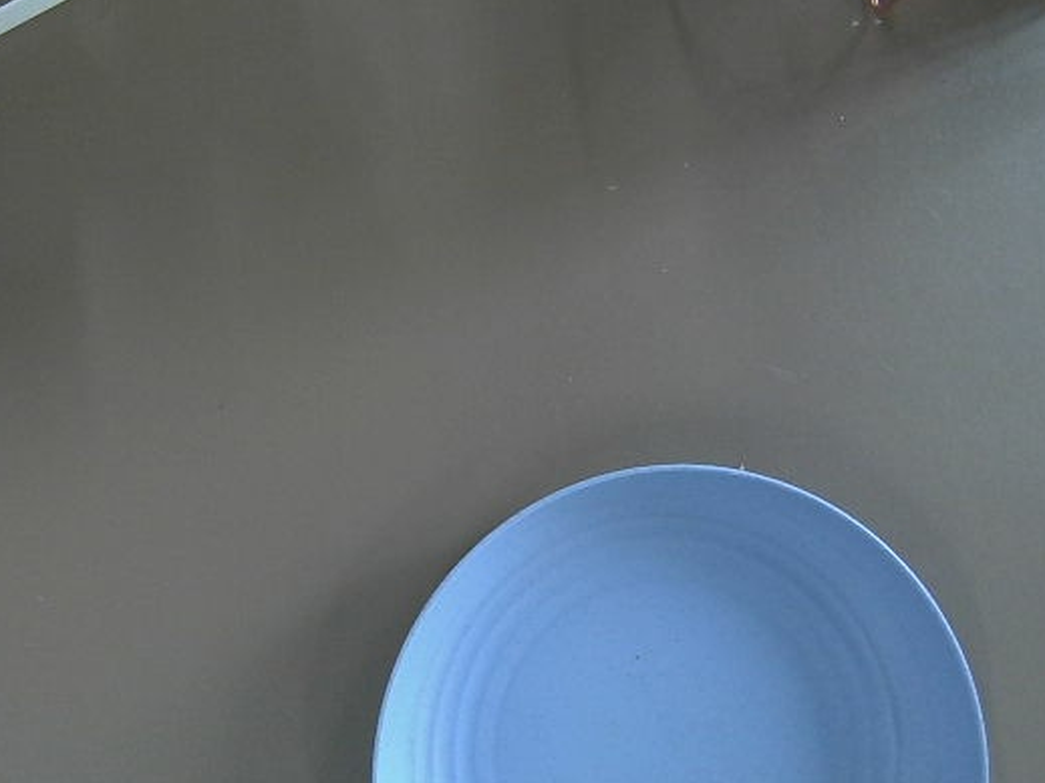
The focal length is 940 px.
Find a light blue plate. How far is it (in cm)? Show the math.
Position in the image: (683, 667)
Endpoints: (401, 651), (963, 651)
Apparent span = 963 - 401 = 562 px
Real span ≈ 20.8 cm
Distance from the camera = focal length × real span / apparent span = 940 × 20.8 / 562 = 34.8 cm
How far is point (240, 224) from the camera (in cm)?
37.1
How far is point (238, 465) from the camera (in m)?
0.363
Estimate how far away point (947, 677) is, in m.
0.348
